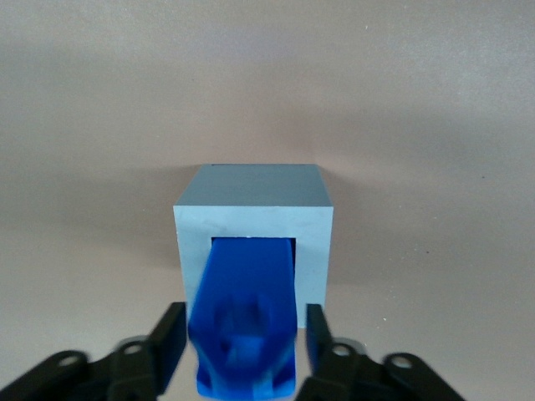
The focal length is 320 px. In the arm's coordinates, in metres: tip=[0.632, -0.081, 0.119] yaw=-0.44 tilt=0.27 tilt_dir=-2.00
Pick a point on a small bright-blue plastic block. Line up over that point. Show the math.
Small bright-blue plastic block: pixel (242, 327)
Going straight down, the gripper lands at: (251, 311)
Gap right in the image ≈ -0.001 m
Gap up in the image ≈ 0.012 m (measured parallel to the ground, though from here the point appears below the landing spot)
Image right, in the arm's axes = (cos(yaw), sin(yaw)) = (cos(-0.44), sin(-0.44)) = (0.905, -0.426)
Image up, in the arm's axes = (-sin(yaw), cos(yaw)) = (0.426, 0.905)
Move = gap right * image right + gap up * image up = -0.001 * (0.905, -0.426) + 0.012 * (0.426, 0.905) = (0.004, 0.011) m
Target = tip + move = (0.632, -0.081) + (0.004, 0.011) = (0.636, -0.070) m
Length of the move = sqrt(0.004^2 + 0.011^2) = 0.012 m
Lined up already (within 0.02 m)? 0.012 < 0.02, so yes
